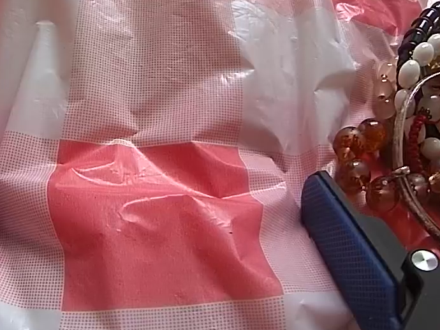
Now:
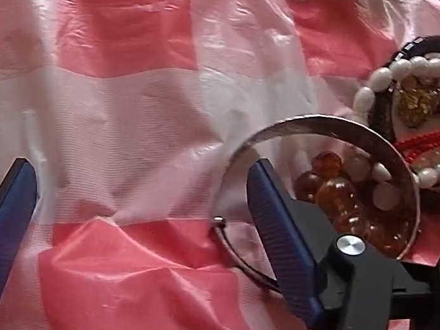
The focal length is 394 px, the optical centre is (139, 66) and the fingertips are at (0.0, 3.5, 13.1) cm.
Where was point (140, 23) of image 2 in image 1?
out of view
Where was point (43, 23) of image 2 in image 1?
out of view
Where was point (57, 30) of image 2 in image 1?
out of view
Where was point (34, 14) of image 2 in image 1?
out of view
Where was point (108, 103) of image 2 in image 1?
[135, 19]
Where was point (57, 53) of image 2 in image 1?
out of view
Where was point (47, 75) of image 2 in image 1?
out of view
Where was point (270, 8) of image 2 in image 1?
out of view
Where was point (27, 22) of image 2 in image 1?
out of view
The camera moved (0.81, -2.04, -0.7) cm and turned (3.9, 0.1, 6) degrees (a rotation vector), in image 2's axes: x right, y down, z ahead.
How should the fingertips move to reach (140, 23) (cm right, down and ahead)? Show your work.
Same point in image 1: out of view, so can't triangulate
Depth ≈ 16.3 cm
Right of the camera = (x - centre x) × depth / focal length = (140 - 139) × 16.3 / 394 = 0.0 cm
Down from the camera = (y - centre y) × depth / focal length = (23 - 66) × 16.3 / 394 = -1.8 cm
From the fingertips = (right, down, depth) - fingertips = (0.0, -1.8, 16.3) - (0.0, 3.5, 13.1) = (0.0, -5.3, 3.2) cm
Between the fingers? no
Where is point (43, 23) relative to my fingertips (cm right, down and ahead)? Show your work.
Same point in image 1: out of view, so can't triangulate
Depth ≈ 15.5 cm
Right of the camera = (x - centre x) × depth / focal length = (43 - 139) × 15.5 / 394 = -3.8 cm
Down from the camera = (y - centre y) × depth / focal length = (23 - 66) × 15.5 / 394 = -1.7 cm
From the fingertips = (right, down, depth) - fingertips = (-3.8, -1.7, 15.5) - (0.0, 3.5, 13.1) = (-3.8, -5.2, 2.4) cm
Between the fingers? no
